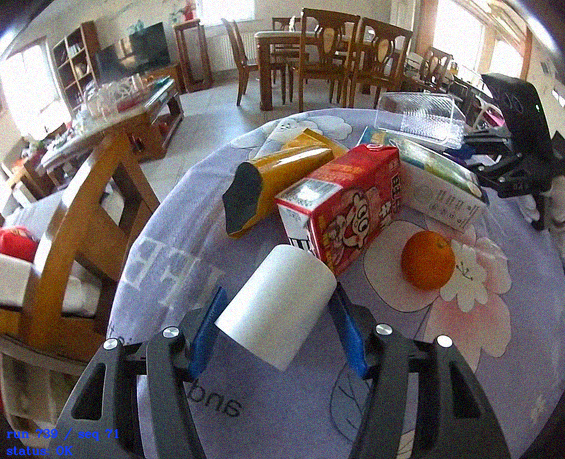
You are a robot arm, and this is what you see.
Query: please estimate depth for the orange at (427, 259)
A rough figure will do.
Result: 106 millimeters
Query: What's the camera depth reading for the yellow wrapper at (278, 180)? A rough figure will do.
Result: 116 millimeters
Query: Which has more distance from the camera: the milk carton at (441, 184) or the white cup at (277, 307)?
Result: The milk carton
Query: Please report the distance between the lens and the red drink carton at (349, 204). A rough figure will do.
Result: 108 millimeters
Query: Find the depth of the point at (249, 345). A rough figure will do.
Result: 78 millimeters
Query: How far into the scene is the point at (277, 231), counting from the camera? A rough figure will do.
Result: 148 millimeters
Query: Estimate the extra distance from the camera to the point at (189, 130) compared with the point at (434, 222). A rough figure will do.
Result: 1497 millimeters
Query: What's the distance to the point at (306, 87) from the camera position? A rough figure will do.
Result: 2203 millimeters
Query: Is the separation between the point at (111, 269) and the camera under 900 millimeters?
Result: Yes
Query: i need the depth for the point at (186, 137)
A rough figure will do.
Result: 1577 millimeters
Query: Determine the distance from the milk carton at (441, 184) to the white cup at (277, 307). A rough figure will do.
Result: 145 millimeters
